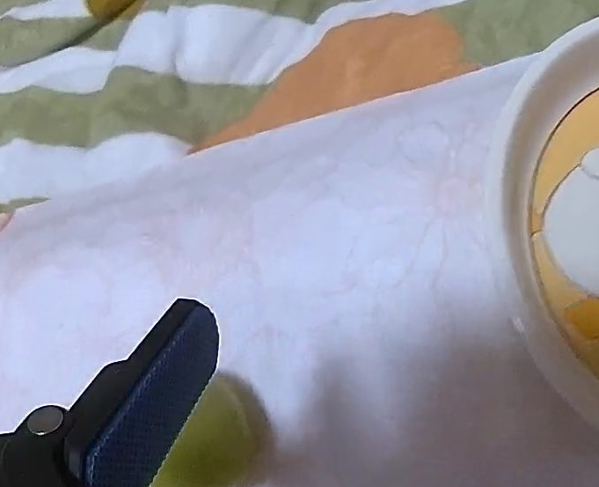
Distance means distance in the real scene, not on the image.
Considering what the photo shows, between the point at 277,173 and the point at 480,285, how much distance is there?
0.101 m

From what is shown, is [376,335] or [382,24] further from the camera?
[382,24]

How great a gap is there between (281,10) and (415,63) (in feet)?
0.519

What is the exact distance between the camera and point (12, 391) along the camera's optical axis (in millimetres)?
226

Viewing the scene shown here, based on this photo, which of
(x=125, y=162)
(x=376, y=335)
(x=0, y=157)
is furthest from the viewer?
(x=0, y=157)

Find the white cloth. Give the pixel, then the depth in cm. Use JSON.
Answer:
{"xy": [363, 281], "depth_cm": 20.9}

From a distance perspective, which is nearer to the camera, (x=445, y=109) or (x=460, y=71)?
(x=445, y=109)

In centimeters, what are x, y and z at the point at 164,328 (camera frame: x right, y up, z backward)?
(-2.8, -1.7, -10.7)

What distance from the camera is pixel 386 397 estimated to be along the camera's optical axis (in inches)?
7.63

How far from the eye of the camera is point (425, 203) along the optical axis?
0.214m

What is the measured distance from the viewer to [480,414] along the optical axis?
184mm

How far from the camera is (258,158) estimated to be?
25.8cm

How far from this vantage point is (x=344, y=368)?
20.1 centimetres

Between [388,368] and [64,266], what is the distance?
0.153m

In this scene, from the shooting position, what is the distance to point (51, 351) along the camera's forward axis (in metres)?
0.228

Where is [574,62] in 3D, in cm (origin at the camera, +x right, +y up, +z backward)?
(11.1, 7.3, -19.1)

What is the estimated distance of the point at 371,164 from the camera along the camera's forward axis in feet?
0.750

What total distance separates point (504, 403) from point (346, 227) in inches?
3.62
